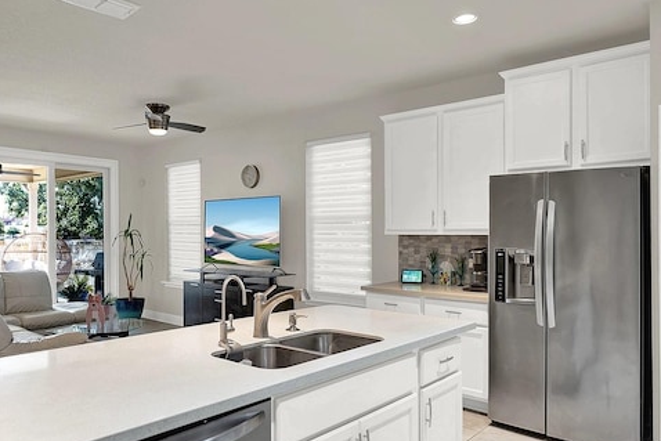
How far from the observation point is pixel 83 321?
5372 mm

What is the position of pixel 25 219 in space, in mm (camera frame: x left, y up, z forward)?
(3971, 18, 6631)

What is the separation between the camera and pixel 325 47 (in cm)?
379

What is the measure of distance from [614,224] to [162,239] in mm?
6064

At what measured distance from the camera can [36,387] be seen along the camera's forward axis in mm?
1443

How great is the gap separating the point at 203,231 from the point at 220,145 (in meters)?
1.12

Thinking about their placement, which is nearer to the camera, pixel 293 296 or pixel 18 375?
pixel 18 375

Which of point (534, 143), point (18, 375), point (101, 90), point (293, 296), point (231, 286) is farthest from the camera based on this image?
point (231, 286)

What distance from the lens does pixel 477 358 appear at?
3.73 metres

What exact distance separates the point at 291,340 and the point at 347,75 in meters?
2.82

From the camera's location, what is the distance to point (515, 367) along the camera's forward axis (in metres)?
3.46

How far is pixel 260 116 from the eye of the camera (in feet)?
19.7

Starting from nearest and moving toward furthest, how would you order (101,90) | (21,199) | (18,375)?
1. (18,375)
2. (101,90)
3. (21,199)

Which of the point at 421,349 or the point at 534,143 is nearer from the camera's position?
the point at 421,349

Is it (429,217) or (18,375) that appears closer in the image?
(18,375)

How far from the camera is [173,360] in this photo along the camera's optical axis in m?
1.79

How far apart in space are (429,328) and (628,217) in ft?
4.97

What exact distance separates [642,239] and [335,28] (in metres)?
2.25

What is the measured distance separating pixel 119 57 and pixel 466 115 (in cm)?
266

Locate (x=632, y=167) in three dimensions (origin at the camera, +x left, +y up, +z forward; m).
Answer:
(-1.73, 0.30, 3.10)

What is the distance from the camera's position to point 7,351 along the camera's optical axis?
113 inches

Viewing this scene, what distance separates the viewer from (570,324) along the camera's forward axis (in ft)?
10.7

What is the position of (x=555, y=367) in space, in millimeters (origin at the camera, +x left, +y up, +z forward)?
(-1405, -921, 3296)
